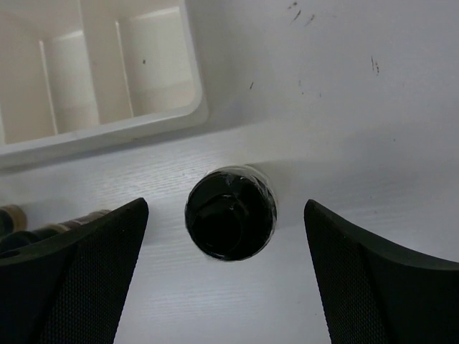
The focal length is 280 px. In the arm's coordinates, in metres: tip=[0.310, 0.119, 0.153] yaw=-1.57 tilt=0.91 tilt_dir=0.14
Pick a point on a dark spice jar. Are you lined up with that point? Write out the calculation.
Dark spice jar: at (230, 209)
Going straight down, the gripper lands at: (226, 205)
Gap right in the image ≈ 0.003 m
Gap up in the image ≈ -0.003 m
Image right, in the arm's axes = (cos(yaw), sin(yaw)) = (cos(-1.57), sin(-1.57)) = (0.001, -1.000)
Image up, in the arm's axes = (-sin(yaw), cos(yaw)) = (1.000, 0.001)
Move = gap right * image right + gap up * image up = 0.003 * (0.001, -1.000) + (-0.003) * (1.000, 0.001) = (-0.003, -0.003) m
New position = tip + move = (0.310, 0.119) + (-0.003, -0.003) = (0.307, 0.116) m
Distance to move = sqrt((-0.003)^2 + (-0.003)^2) = 0.004 m
Lined up (within 0.02 m)? 0.004 < 0.02, so yes
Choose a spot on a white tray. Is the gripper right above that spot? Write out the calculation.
White tray: at (99, 73)
Going straight down, the gripper lands at: (226, 205)
Gap right in the image ≈ -0.121 m
Gap up in the image ≈ 0.101 m
Image right, in the arm's axes = (cos(yaw), sin(yaw)) = (cos(-1.57), sin(-1.57)) = (0.001, -1.000)
Image up, in the arm's axes = (-sin(yaw), cos(yaw)) = (1.000, 0.001)
Move = gap right * image right + gap up * image up = -0.121 * (0.001, -1.000) + 0.101 * (1.000, 0.001) = (0.101, 0.121) m
New position = tip + move = (0.310, 0.119) + (0.101, 0.121) = (0.411, 0.240) m
Distance to move = sqrt(0.101^2 + 0.121^2) = 0.158 m
Lined up (within 0.02 m)? 0.158 >= 0.02, so no
